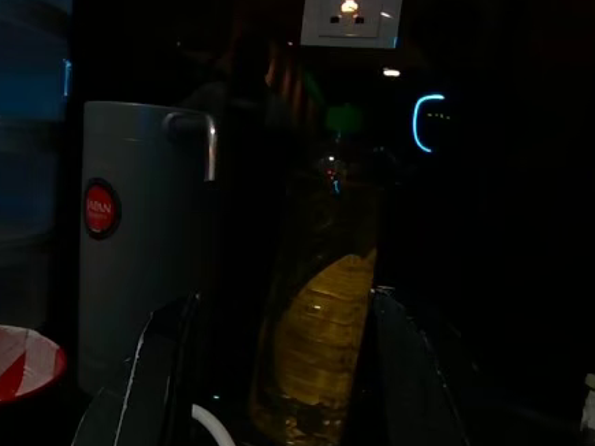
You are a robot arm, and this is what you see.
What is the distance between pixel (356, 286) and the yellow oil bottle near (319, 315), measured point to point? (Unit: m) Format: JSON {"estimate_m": 0.039}
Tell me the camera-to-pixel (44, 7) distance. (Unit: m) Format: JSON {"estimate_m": 0.460}
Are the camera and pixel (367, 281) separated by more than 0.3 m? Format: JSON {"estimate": true}
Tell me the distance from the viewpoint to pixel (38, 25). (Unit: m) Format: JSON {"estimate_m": 0.458}
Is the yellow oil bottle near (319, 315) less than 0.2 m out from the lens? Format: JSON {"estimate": false}
